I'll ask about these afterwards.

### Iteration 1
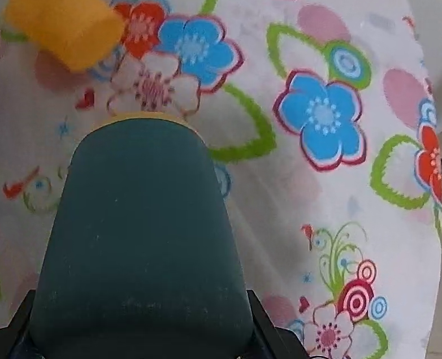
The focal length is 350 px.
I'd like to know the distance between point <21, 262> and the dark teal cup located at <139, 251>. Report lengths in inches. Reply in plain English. Around 6.1 inches.
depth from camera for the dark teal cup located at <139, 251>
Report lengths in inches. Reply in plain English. That's 3.4 inches.

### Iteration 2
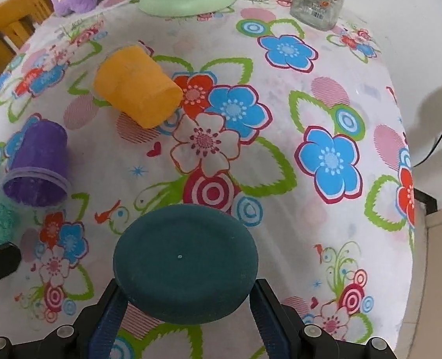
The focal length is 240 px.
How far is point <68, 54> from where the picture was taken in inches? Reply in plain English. The depth is 12.0 inches.
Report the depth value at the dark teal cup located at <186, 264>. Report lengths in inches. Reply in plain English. The depth is 3.3 inches.
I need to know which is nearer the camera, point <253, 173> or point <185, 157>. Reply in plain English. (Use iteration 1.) Point <185, 157>.
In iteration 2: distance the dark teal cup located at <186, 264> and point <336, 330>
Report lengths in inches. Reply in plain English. Roughly 7.1 inches.
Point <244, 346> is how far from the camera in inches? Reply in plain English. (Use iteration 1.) Maybe 3.6 inches.
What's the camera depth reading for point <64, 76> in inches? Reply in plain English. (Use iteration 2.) Close to 11.1 inches.
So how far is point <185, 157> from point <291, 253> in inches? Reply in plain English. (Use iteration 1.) My estimate is 5.2 inches.
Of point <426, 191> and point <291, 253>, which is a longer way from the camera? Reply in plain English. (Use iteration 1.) Point <426, 191> is the more distant one.
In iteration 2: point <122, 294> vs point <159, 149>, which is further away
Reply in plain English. Point <159, 149> is farther.
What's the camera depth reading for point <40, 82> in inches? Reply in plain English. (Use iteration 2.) Roughly 11.1 inches from the viewpoint.
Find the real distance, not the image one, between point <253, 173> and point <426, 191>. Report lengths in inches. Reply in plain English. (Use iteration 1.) About 6.1 inches, straight-line.
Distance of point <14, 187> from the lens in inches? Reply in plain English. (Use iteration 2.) Point <14, 187> sits about 6.6 inches away.
